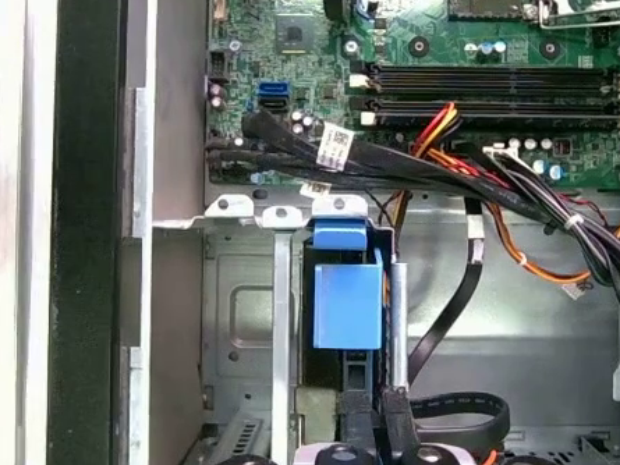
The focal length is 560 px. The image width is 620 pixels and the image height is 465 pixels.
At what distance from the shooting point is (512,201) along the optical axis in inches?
9.87

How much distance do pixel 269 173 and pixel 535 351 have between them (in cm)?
18.8

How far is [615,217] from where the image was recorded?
0.984 feet

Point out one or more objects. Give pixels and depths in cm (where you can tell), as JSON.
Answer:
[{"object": "motherboard", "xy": [456, 39], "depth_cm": 30.5}, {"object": "flat black wire", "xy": [446, 311]}]

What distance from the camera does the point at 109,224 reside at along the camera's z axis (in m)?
0.16

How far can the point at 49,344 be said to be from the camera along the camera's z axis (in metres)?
0.16

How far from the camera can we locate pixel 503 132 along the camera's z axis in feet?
0.97

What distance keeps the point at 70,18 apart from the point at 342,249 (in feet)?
0.34

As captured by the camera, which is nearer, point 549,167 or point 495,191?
point 495,191

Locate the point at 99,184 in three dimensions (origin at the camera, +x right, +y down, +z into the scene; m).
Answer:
(-0.059, -0.014, 0.159)

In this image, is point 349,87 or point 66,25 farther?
point 349,87

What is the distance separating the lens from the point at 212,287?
0.33 metres

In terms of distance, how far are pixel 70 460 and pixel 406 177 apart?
0.532ft

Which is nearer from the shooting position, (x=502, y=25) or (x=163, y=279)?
(x=163, y=279)

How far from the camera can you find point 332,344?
0.567ft

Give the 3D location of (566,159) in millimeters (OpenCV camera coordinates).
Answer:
(145, -41, 302)

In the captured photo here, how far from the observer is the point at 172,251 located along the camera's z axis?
268 mm

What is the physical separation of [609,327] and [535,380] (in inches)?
2.13
